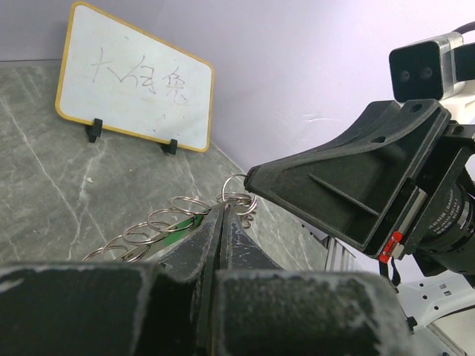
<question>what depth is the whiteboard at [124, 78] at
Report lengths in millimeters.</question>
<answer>Somewhere near 531mm.</answer>
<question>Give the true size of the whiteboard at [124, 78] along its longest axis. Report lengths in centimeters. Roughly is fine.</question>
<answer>Around 30cm long.</answer>
